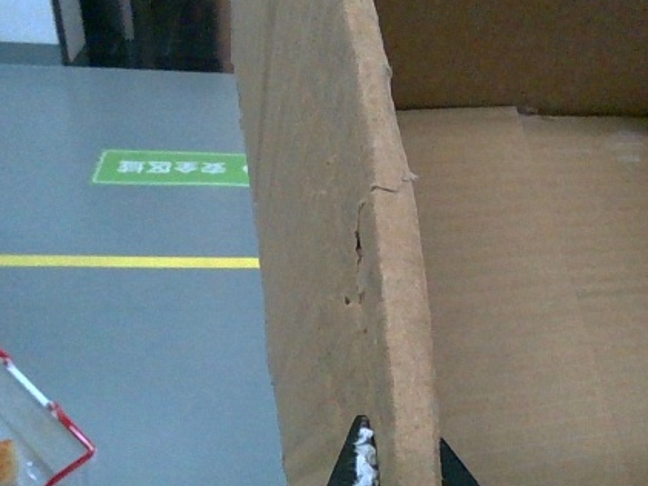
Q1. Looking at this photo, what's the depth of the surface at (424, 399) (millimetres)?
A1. The depth of the surface at (424, 399) is 75 mm.

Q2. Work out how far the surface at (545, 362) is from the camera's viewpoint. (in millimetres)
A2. The depth of the surface at (545, 362) is 287 mm.

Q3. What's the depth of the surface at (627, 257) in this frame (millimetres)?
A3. The camera sees the surface at (627, 257) at a depth of 326 mm.

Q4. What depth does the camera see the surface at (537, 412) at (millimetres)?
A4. The surface at (537, 412) has a depth from the camera of 274 mm.

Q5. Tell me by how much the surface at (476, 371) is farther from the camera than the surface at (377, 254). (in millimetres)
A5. From the camera, the surface at (476, 371) is more distant than the surface at (377, 254) by 199 mm.

